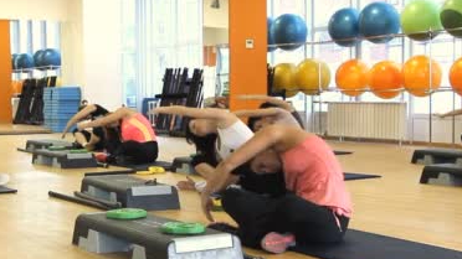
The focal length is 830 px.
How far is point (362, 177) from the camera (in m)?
7.615
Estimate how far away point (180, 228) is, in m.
3.766
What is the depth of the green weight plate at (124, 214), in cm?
428.1
